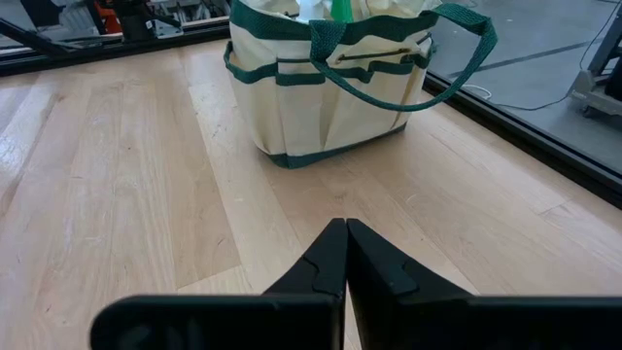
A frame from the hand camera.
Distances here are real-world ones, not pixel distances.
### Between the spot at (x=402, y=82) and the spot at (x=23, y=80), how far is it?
around 63.5 cm

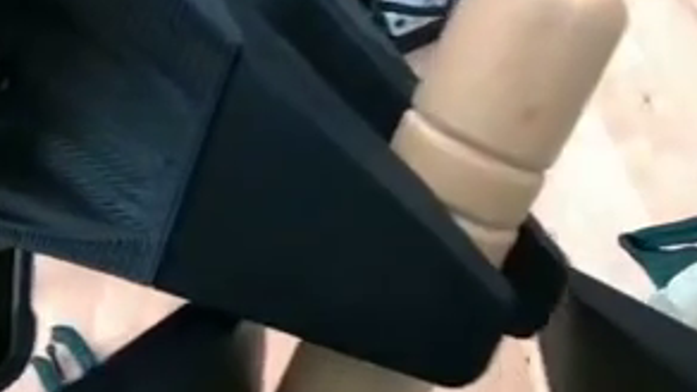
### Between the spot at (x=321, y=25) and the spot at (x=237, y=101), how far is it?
around 3.3 cm

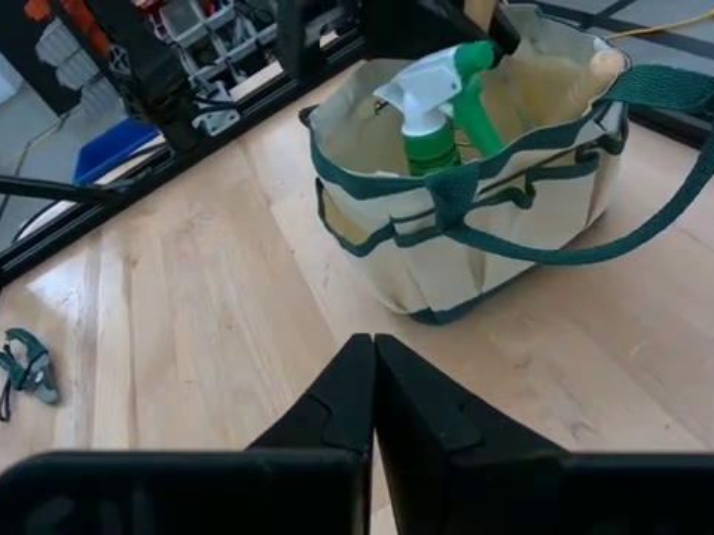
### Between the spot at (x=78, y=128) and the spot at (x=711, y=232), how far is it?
around 437.4 cm

